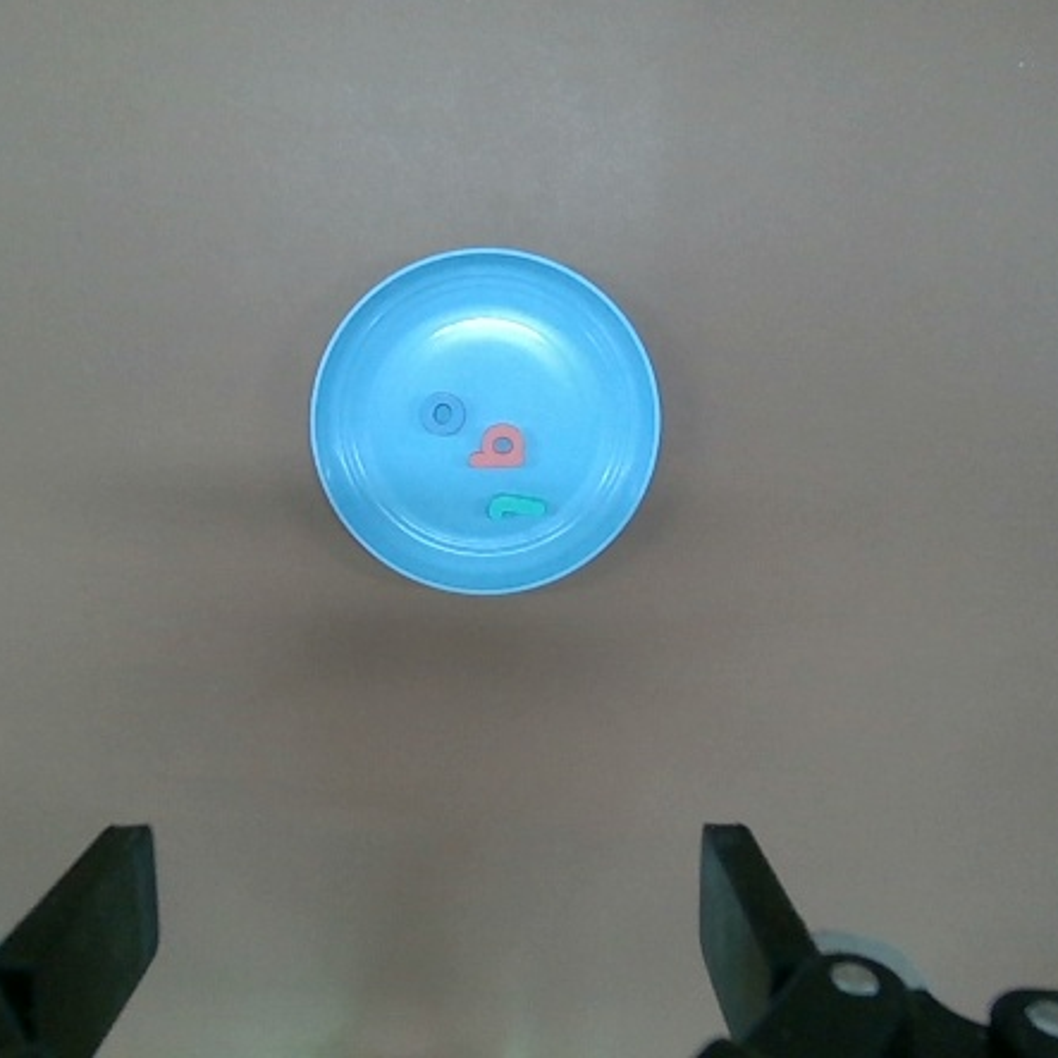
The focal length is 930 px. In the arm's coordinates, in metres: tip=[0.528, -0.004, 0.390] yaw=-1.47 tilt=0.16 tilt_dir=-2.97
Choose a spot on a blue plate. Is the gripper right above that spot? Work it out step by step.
Blue plate: pixel (486, 423)
Where the gripper would land: (463, 439)
Gap right in the image ≈ 0.014 m
Gap up in the image ≈ 0.009 m
Image right, in the arm's axes = (cos(yaw), sin(yaw)) = (cos(-1.47), sin(-1.47)) = (0.101, -0.995)
Image up, in the arm's axes = (-sin(yaw), cos(yaw)) = (0.995, 0.101)
Move = gap right × image right + gap up × image up = 0.014 × (0.101, -0.995) + 0.009 × (0.995, 0.101) = (0.010, -0.013) m
Goal = tip + move = (0.528, -0.004) + (0.010, -0.013) = (0.538, -0.017) m
Distance to move = √(0.010² + (-0.013)²) = 0.016 m
Lined up (within 0.02 m)? 0.016 < 0.02, so yes
